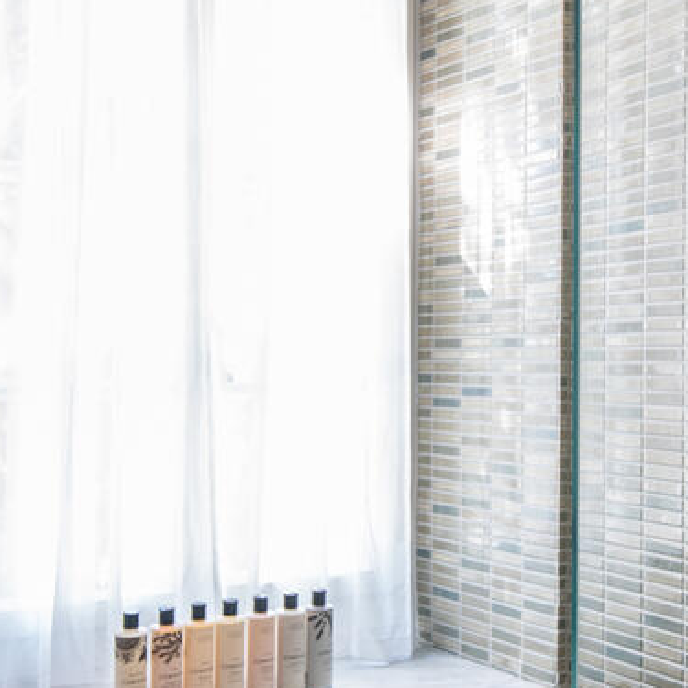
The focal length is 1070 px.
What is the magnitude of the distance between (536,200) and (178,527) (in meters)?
0.90

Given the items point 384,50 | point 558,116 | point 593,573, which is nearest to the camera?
point 593,573

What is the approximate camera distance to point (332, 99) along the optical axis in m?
2.24

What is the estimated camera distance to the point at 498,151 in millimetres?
2097

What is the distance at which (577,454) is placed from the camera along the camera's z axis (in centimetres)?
105

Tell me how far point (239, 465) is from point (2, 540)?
1.45 ft

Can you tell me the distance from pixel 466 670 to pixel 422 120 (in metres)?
1.16

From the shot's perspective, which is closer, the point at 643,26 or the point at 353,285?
the point at 643,26

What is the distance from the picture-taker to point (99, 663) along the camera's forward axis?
6.32 feet

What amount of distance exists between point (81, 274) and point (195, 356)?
25 centimetres

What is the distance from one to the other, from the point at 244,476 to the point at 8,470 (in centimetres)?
43

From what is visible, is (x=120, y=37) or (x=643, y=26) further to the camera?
(x=120, y=37)

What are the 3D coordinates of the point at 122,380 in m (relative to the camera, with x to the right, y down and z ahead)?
(-0.39, 0.07, 2.00)

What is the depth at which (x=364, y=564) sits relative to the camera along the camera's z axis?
2194 millimetres

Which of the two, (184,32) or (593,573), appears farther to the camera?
(184,32)

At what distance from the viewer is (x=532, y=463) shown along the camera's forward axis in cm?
197

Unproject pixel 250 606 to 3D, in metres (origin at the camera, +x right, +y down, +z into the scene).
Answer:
(-0.18, 0.51, 2.10)

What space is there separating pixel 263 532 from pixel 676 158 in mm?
1240

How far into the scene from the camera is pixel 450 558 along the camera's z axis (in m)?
2.20

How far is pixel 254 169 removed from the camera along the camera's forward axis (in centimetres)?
215

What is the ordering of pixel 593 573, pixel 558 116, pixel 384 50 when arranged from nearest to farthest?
pixel 593 573 → pixel 558 116 → pixel 384 50

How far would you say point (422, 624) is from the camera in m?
2.29

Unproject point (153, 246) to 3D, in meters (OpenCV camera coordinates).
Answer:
(-0.34, -0.18, 2.06)
